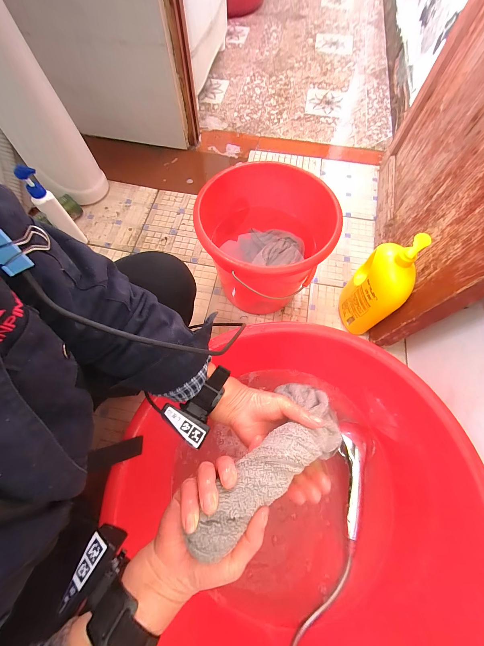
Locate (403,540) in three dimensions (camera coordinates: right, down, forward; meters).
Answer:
(0.306, 0.411, 0.447)

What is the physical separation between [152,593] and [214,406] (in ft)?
0.56

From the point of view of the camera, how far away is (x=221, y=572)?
21.5 centimetres

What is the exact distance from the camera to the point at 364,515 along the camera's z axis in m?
0.51

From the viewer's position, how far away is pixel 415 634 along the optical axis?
36.2 cm

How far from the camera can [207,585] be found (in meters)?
0.21

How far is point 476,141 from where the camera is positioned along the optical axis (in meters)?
0.46

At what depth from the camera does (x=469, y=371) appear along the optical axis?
0.46m

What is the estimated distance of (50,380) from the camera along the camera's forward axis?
0.18m

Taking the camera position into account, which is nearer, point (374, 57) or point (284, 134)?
point (284, 134)

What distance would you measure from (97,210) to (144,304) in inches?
29.31

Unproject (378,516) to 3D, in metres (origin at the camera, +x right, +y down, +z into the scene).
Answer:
(0.285, 0.404, 0.493)

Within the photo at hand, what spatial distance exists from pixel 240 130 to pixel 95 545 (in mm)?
1369

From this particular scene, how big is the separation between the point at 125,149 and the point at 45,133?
1.226 feet

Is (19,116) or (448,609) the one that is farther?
(19,116)

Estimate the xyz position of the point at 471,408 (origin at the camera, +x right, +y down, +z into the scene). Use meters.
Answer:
(0.426, 0.159, 0.438)

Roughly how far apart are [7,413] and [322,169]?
3.758 ft

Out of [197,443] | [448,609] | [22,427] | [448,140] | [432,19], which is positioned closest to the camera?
[22,427]

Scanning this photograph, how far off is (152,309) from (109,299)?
2.13 inches

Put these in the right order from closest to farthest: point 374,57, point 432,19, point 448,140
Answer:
point 448,140, point 432,19, point 374,57

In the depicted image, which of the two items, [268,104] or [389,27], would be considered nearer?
[268,104]

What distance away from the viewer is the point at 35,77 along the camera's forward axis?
571 millimetres

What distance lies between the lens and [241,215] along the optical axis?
643 mm
